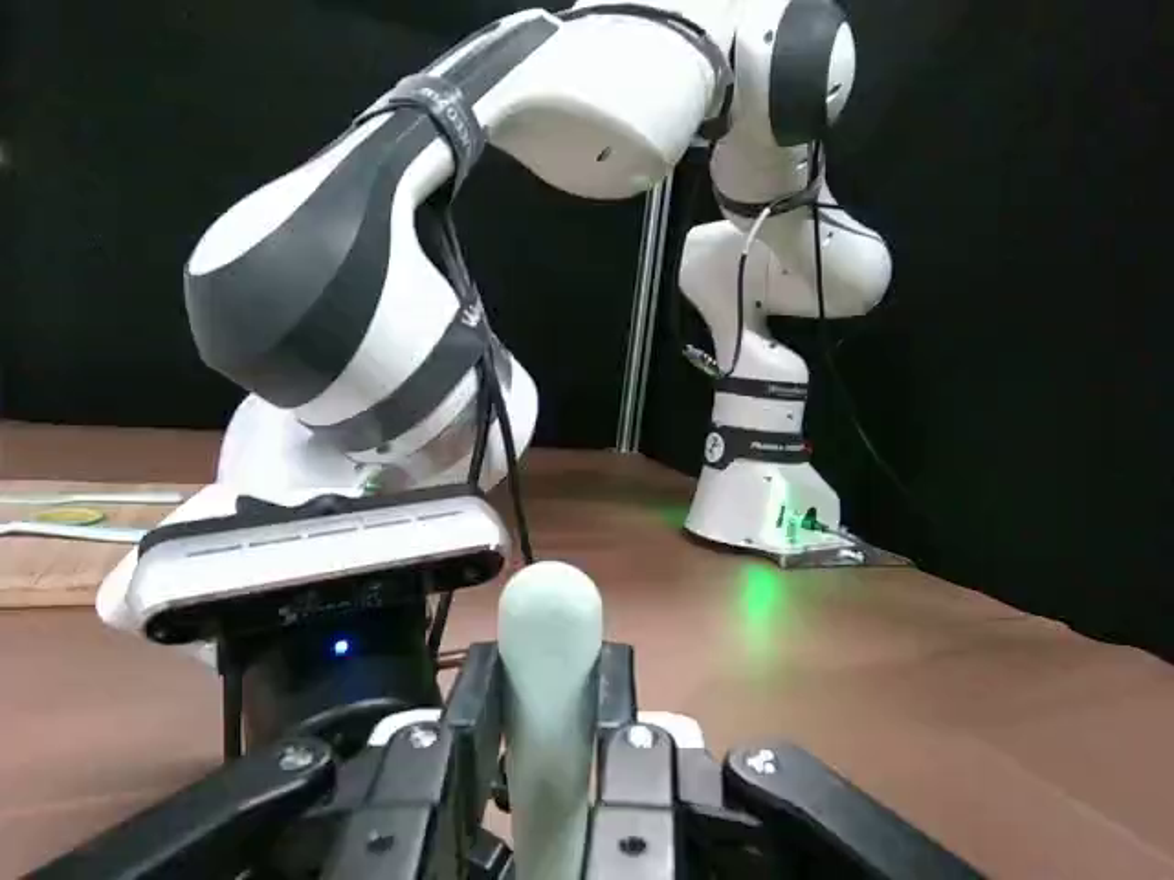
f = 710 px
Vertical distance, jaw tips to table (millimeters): 150
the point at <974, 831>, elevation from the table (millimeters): 0
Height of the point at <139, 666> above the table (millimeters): 0
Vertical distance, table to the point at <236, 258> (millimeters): 239
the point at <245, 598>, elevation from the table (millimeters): 136
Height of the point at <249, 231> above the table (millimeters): 250
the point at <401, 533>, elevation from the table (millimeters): 154
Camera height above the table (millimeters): 224
